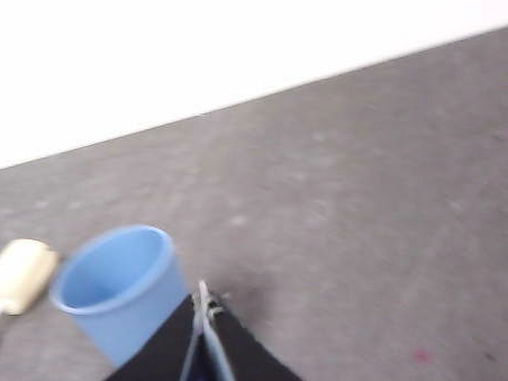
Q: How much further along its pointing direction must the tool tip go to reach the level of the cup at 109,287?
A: 206mm
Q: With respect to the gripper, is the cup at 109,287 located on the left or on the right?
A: Left
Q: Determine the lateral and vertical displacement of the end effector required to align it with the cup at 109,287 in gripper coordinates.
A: Left by 67mm, down by 113mm
